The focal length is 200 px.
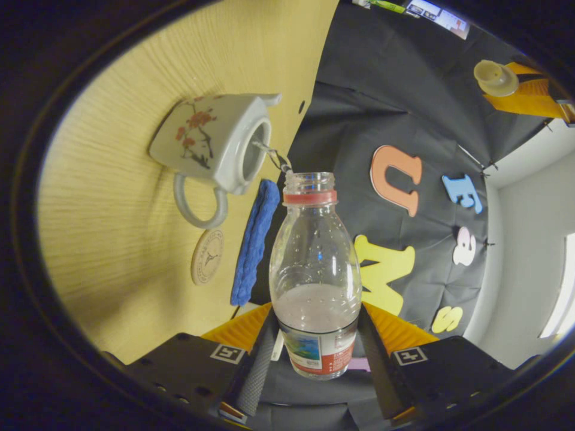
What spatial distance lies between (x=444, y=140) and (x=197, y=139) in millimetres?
1355

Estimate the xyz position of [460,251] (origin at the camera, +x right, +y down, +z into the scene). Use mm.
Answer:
(933, 221, 704)

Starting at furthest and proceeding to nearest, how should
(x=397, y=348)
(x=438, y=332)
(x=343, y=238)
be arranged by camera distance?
(x=438, y=332) > (x=343, y=238) > (x=397, y=348)

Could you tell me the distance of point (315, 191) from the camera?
105 millimetres

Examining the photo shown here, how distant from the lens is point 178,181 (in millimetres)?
88

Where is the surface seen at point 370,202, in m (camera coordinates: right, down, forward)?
(0.328, -0.060, 0.709)

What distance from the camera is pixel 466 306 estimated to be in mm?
616

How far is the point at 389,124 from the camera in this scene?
784 mm

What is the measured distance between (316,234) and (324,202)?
0.070 ft

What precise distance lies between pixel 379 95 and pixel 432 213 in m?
0.78

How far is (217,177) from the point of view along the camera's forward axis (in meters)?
0.07

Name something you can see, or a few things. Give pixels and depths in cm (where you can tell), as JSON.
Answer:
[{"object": "teapot lid", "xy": [495, 76]}, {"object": "round coaster", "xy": [206, 256]}, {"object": "clear water bottle", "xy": [314, 263]}, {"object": "white flowered teapot", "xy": [200, 140], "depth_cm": 7.3}]

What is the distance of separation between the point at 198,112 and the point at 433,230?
992 mm

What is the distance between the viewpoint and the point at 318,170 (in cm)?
71.1

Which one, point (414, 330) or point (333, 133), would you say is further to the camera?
point (333, 133)

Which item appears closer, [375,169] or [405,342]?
[405,342]

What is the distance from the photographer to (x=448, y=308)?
620 mm

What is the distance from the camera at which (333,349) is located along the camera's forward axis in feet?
0.32
